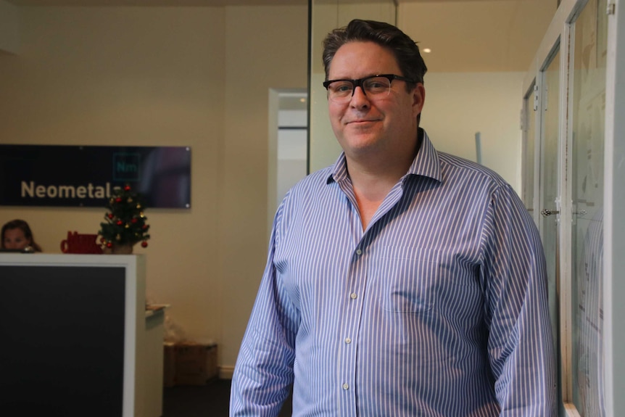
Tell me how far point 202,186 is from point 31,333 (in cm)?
242

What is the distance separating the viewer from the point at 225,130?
19.9 ft

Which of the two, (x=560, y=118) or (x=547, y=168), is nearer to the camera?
(x=560, y=118)

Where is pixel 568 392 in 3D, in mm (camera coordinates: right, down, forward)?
(588, 423, 1695)

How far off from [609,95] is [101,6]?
5671 millimetres

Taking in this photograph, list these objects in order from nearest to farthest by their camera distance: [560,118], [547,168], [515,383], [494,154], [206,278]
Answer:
1. [515,383]
2. [560,118]
3. [547,168]
4. [494,154]
5. [206,278]

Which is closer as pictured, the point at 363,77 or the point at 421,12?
the point at 363,77

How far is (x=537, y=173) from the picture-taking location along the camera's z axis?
2387mm

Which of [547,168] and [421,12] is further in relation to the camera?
[421,12]

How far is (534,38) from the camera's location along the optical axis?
283 centimetres

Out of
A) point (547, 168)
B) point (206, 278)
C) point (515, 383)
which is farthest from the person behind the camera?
point (206, 278)

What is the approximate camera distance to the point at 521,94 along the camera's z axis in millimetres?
2922

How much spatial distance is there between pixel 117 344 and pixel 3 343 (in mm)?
603

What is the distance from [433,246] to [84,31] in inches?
212

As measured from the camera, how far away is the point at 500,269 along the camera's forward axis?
4.76 feet

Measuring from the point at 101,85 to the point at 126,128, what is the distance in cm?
42

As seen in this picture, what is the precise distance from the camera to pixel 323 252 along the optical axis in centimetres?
159

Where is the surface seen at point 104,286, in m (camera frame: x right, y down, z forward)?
(-1.11, 0.42, 3.95)

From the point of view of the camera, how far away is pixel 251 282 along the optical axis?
6055mm

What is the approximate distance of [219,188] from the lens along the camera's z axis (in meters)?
6.10

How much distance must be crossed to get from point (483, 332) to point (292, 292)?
0.43m

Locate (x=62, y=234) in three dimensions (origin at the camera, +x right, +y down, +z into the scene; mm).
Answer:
(-2127, 222, 6281)

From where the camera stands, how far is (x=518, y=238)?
4.76 ft
